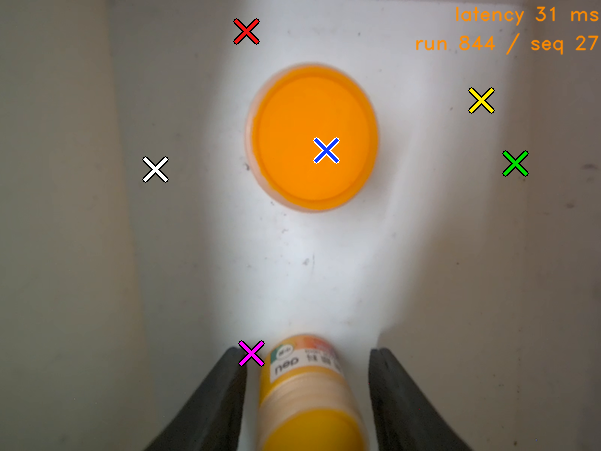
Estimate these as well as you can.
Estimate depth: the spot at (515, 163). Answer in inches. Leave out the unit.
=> 4.2
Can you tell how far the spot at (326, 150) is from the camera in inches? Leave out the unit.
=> 2.6
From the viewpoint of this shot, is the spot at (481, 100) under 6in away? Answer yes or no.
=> Yes.
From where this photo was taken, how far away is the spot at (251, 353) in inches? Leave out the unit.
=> 4.2
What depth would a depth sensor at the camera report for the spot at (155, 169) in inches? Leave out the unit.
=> 3.9
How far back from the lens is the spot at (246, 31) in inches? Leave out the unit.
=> 3.7
